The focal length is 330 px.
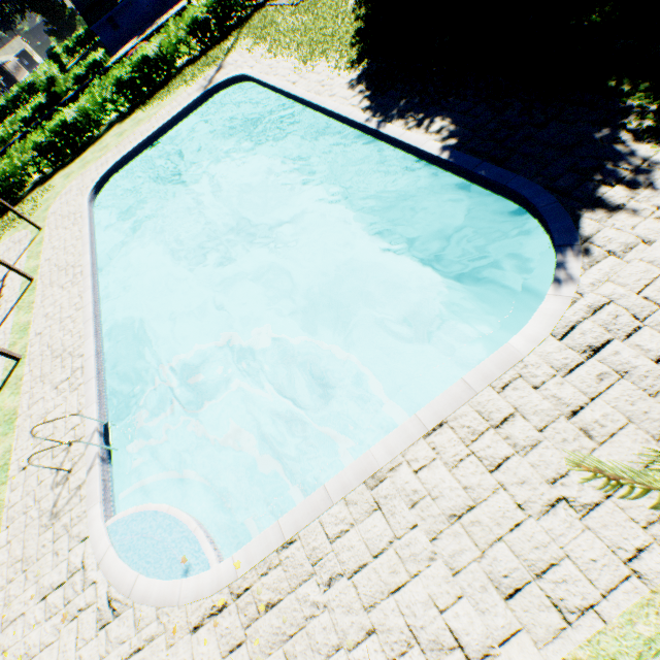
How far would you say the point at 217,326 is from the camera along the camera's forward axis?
438 inches

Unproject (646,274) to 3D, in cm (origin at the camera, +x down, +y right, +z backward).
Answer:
(-75, 429, -448)

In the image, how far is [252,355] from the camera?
9.08m

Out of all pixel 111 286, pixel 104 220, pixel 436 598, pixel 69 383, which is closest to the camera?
pixel 436 598

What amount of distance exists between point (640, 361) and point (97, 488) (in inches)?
358

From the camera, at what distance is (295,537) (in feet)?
15.1

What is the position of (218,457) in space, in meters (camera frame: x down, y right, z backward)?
(2.59, -2.27, -6.70)

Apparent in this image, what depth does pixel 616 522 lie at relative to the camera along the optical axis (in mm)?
3424

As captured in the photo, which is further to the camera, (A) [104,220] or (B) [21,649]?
(A) [104,220]

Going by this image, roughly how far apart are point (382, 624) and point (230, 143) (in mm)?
21848

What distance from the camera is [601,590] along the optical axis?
3.23 m

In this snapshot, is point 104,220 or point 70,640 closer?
point 70,640

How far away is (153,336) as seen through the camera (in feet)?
40.9

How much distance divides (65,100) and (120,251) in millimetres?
29034

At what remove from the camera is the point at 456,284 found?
7.97 m

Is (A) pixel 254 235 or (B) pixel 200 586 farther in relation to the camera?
(A) pixel 254 235

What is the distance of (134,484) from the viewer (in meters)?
6.76

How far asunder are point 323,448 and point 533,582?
376cm

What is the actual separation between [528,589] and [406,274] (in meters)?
6.78

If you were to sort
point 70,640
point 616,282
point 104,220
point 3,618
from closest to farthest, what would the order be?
1. point 616,282
2. point 70,640
3. point 3,618
4. point 104,220

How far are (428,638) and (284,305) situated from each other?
820 cm

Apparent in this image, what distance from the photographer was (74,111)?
812 inches

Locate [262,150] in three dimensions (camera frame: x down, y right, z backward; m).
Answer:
(-9.65, -3.62, -17.70)
